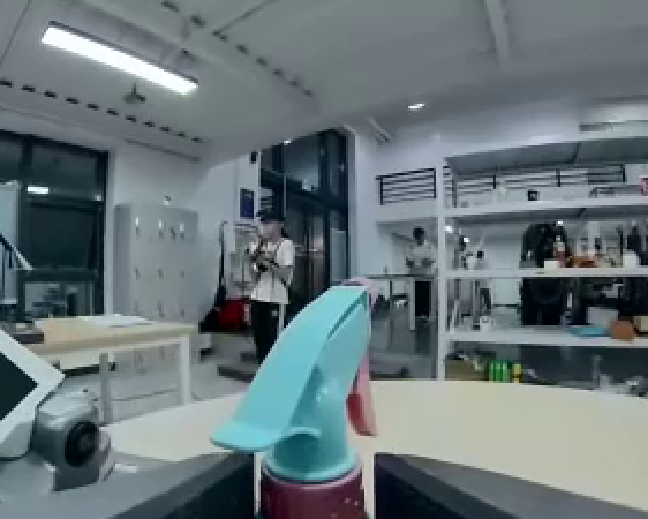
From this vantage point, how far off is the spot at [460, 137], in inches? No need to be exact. I'd estimate 268 inches.
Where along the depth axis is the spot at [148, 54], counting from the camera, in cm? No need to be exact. It's 254 centimetres away.
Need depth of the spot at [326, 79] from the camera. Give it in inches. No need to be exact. It's about 125 inches away.
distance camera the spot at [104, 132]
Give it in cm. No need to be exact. Roughly 342 centimetres from the viewpoint.
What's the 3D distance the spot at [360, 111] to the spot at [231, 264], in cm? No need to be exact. They're about 256 centimetres apart.
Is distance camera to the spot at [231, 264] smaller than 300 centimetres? no
